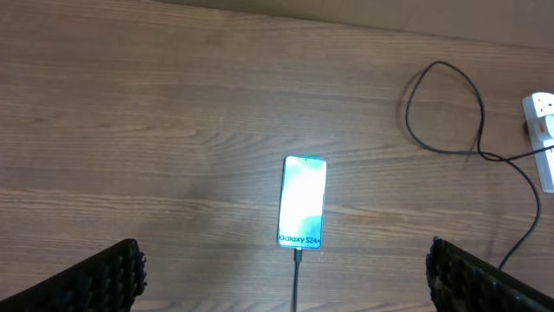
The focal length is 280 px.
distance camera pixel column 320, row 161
Approximately 0.511 metres.
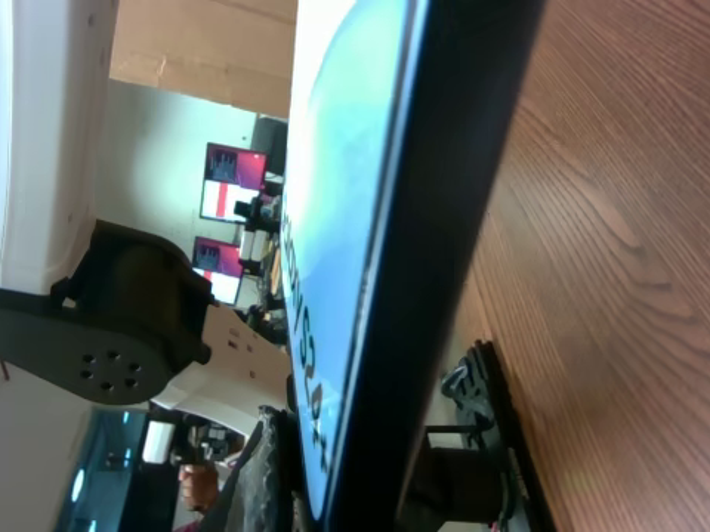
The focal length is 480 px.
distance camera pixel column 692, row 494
Approximately 0.315 metres.
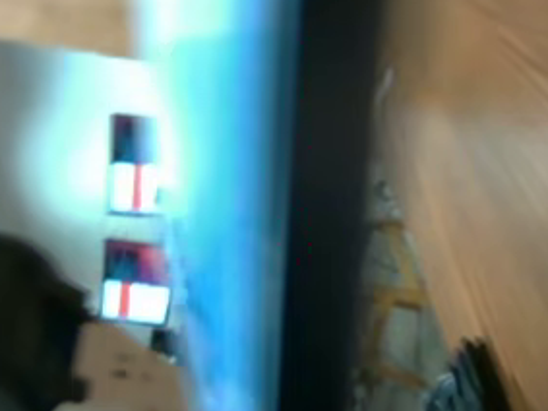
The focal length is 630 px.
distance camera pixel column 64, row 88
Approximately 3.582 metres.
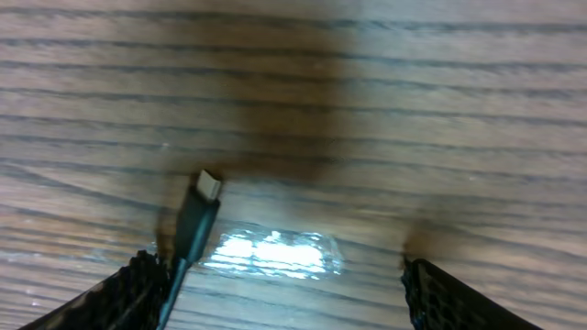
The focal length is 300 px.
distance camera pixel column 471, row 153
Approximately 0.088 metres.
